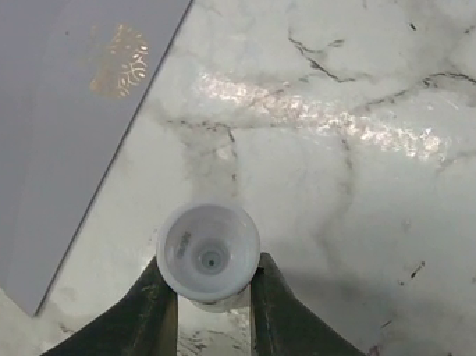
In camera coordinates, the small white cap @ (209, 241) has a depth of 11 centimetres.
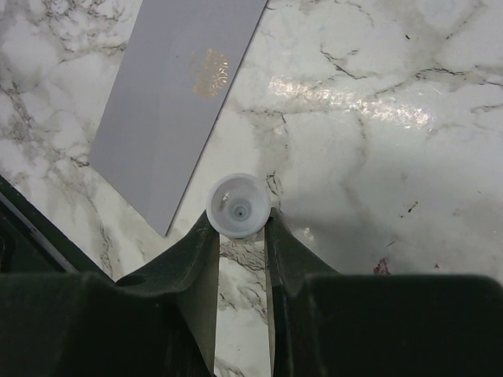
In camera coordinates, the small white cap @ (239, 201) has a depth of 11 centimetres.
